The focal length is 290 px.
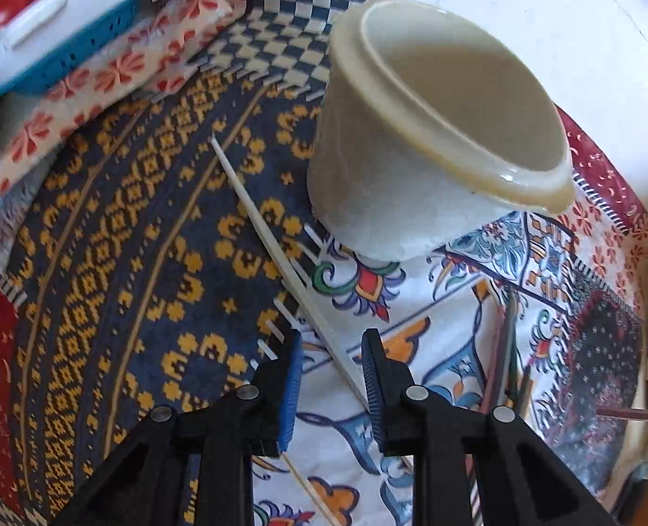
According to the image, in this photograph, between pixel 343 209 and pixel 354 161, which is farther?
pixel 343 209

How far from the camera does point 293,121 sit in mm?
154

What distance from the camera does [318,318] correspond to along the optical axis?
0.430ft

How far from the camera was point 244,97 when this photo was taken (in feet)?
0.501

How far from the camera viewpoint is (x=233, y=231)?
0.133m

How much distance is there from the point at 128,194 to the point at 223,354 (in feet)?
0.324

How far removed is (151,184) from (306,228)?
0.088m

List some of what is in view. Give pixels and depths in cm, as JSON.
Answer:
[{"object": "patterned cloth", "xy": [112, 255], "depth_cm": 11.8}, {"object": "cream holder cup", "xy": [427, 118], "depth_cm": 5.5}, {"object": "chopstick", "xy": [281, 264], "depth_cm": 13.3}]

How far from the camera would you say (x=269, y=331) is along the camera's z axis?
126 mm

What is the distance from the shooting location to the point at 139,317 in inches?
4.55

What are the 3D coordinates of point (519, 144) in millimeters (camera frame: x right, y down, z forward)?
(73, -45, 83)

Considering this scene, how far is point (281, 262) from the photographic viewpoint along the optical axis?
0.439 ft

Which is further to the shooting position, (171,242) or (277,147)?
(277,147)

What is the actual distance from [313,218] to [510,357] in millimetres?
145

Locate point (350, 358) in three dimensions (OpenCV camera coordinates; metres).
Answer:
(0.012, 0.044, 0.129)

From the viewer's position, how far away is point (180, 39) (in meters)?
0.128

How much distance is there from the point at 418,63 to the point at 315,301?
0.370 ft

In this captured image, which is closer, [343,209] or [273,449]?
[273,449]
